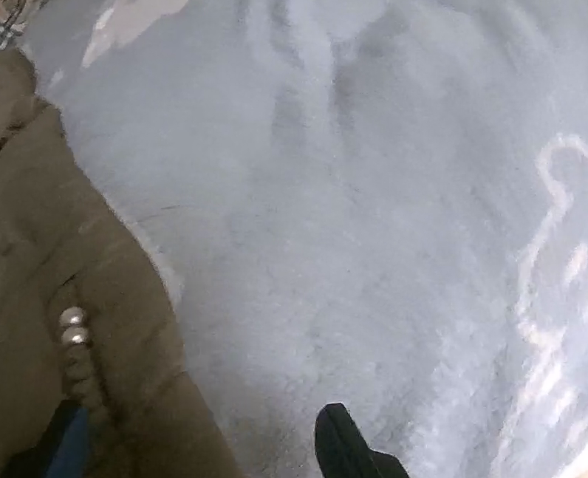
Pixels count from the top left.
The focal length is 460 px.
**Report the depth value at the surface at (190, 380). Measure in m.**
0.13 m

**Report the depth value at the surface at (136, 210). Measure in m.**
0.23 m

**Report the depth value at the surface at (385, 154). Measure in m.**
0.18 m

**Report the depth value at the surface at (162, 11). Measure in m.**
0.35 m

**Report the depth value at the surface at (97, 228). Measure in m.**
0.18 m

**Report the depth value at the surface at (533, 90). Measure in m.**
0.17 m

